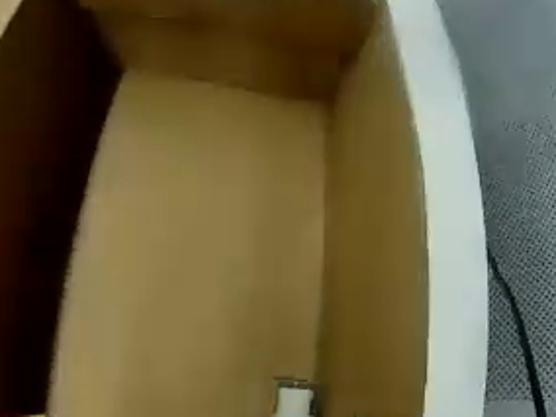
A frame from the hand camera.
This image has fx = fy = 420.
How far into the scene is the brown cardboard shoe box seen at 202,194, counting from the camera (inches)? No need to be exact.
8 inches
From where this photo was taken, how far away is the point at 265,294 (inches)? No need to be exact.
8 inches
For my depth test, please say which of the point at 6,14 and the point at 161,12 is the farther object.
the point at 161,12
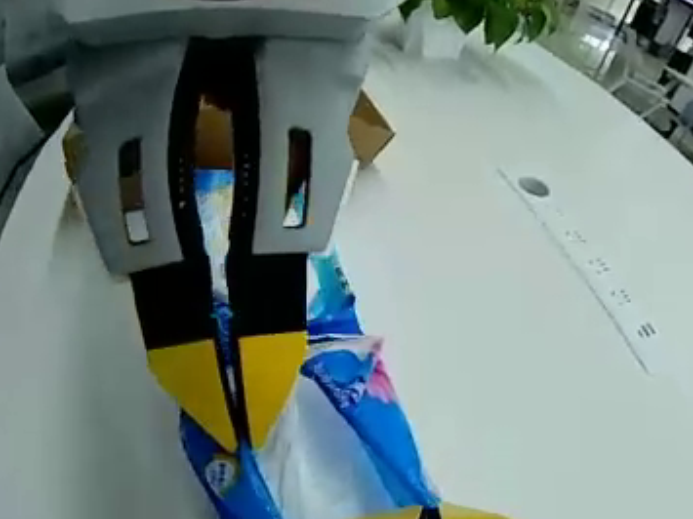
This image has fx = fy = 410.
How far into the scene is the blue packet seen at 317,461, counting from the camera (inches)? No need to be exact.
5 inches
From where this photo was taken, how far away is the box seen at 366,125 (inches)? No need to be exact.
15 inches
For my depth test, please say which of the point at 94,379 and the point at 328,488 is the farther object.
the point at 94,379
